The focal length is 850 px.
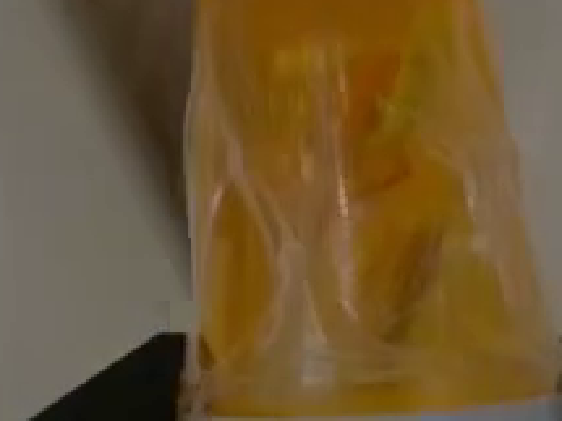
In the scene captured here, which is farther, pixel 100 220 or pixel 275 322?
pixel 100 220

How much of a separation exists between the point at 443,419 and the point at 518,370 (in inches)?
0.42

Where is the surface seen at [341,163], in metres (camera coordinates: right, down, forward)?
(0.006, -0.005, 0.088)

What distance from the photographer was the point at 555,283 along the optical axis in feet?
0.688

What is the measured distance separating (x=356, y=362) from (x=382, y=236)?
13 millimetres

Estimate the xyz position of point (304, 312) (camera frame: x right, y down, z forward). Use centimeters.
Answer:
(0.2, 1.0, 8.4)

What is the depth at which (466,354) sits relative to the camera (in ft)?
0.272

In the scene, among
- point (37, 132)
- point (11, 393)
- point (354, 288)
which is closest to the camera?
point (354, 288)

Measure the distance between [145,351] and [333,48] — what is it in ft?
0.132

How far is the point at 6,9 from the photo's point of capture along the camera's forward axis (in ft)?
0.524

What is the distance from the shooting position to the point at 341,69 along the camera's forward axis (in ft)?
0.299

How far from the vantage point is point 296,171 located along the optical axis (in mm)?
89

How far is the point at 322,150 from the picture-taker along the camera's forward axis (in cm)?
8.9

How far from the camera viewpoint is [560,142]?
197 mm

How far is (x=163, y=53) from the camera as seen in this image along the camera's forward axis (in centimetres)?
20.3

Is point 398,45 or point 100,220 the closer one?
point 398,45

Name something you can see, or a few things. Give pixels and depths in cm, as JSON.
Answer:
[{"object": "orange medicine bottle", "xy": [364, 194], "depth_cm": 8.6}]
